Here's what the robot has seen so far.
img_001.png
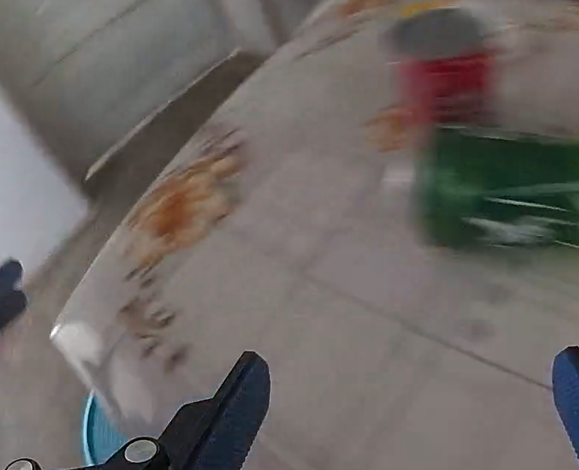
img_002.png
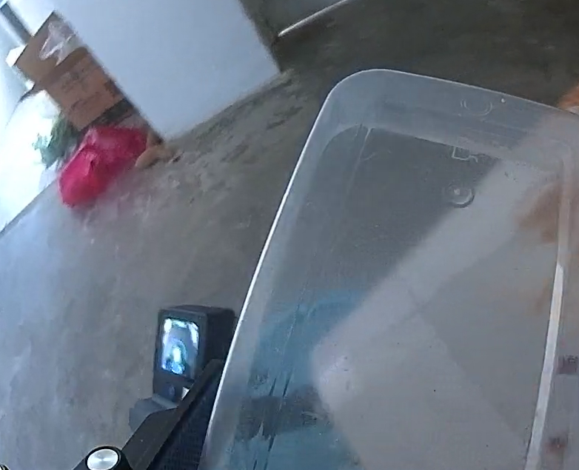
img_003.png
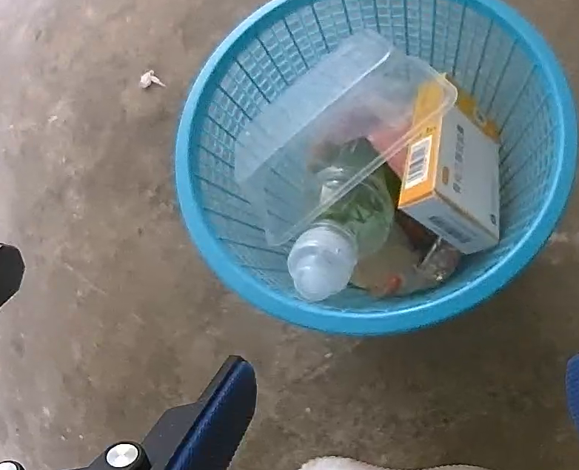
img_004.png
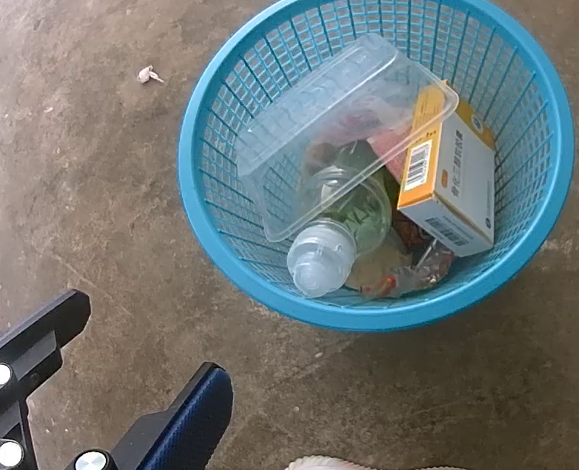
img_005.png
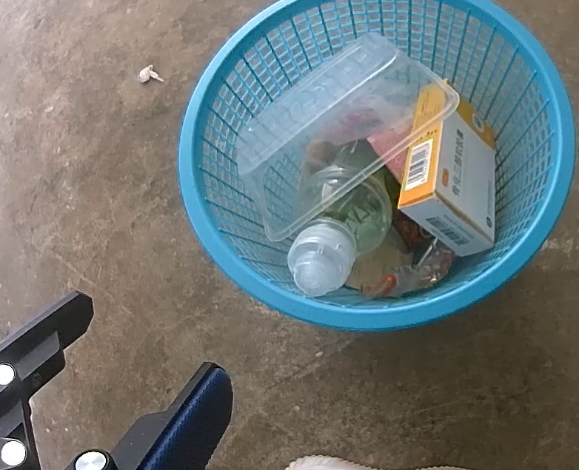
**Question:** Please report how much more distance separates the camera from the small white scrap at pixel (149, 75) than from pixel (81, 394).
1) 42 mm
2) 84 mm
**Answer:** 2)

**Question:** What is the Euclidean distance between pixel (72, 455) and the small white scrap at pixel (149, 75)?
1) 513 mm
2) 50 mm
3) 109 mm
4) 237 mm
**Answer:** 1)

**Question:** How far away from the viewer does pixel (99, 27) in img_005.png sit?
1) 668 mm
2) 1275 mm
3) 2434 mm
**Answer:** 1)

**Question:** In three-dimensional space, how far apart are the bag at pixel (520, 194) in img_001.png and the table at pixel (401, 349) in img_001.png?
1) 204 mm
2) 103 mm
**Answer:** 2)

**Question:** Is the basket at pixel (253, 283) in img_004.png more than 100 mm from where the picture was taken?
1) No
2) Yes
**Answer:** 2)

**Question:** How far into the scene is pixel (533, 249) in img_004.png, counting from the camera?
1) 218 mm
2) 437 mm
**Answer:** 1)

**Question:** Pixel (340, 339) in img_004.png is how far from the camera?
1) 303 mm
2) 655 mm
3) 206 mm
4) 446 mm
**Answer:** 4)

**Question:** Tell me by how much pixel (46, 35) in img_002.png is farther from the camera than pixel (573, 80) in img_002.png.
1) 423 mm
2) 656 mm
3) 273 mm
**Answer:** 1)

